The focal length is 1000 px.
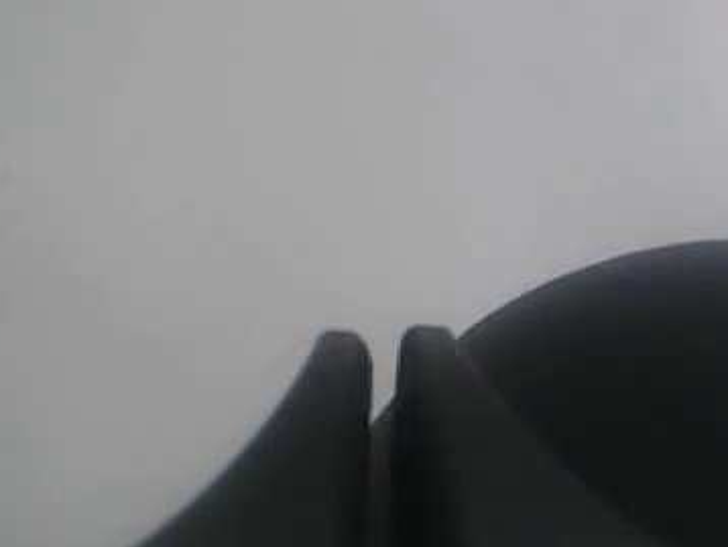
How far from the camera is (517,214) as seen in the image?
654 millimetres

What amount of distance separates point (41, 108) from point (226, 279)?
143mm

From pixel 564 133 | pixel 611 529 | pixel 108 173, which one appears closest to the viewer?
pixel 611 529

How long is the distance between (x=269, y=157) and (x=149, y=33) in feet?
0.327

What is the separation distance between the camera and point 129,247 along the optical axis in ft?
1.897

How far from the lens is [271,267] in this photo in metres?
0.608

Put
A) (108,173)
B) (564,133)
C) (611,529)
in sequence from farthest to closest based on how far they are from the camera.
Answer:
(564,133)
(108,173)
(611,529)

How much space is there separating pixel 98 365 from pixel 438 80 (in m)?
0.268

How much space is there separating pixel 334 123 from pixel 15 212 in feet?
0.625

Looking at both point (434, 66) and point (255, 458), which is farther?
point (434, 66)

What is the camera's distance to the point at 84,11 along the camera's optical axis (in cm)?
55.5

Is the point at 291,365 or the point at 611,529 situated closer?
the point at 611,529

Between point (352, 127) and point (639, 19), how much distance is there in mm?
219

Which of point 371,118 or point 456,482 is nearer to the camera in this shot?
point 456,482

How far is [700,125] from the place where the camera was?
2.270ft

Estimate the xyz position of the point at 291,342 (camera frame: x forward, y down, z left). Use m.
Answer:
(0.615, 0.041, 0.044)

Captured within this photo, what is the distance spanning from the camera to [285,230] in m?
0.608

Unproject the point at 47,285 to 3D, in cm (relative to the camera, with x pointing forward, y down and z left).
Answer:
(56.4, 0.6, 17.5)

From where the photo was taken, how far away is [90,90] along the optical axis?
561mm

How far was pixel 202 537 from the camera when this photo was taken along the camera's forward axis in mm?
74

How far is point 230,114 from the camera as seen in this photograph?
0.589m

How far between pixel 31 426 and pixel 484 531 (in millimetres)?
534

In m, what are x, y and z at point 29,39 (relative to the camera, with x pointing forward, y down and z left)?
(0.547, -0.128, 0.183)
